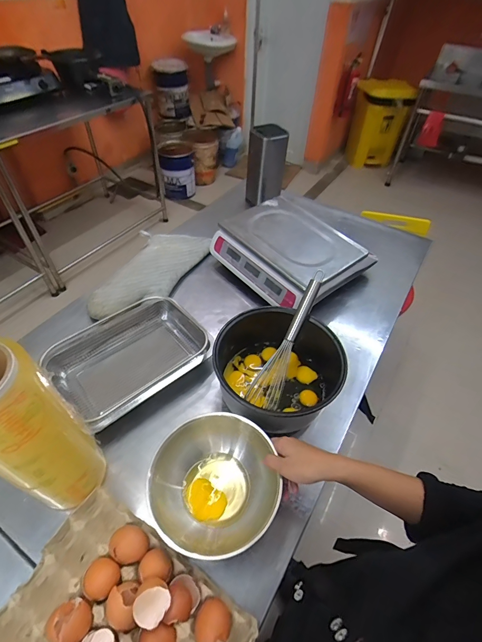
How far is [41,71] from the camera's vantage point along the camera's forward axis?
5.993 feet

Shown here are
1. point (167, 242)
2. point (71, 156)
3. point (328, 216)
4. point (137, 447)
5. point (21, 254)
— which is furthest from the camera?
point (71, 156)

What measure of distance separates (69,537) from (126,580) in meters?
0.126

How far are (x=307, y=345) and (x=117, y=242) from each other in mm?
1893

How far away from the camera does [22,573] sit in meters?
0.478

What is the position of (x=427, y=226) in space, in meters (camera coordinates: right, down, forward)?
(0.741, -0.376, 1.329)

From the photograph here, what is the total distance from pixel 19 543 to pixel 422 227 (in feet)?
4.943

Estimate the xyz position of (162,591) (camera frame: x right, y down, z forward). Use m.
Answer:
(-0.095, 0.326, 0.404)

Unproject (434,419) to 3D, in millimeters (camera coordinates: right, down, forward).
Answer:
(1135, 579, 1959)

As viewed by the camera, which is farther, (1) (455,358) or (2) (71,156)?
(2) (71,156)

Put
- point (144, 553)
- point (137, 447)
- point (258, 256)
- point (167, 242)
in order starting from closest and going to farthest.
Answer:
1. point (144, 553)
2. point (137, 447)
3. point (258, 256)
4. point (167, 242)

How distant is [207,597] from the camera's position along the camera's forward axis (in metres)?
0.436

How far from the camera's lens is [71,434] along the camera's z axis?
0.476 metres

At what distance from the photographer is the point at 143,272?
2.920 ft

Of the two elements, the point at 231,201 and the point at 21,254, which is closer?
the point at 231,201

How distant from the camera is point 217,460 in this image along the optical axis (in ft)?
1.868

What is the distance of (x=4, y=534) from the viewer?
50.9 centimetres

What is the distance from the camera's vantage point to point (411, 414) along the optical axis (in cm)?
198.3

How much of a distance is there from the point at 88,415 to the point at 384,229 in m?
1.037

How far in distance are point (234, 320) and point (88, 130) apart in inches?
92.79

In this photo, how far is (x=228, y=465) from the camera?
56.5cm

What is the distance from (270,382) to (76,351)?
409mm

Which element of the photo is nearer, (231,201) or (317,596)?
(317,596)
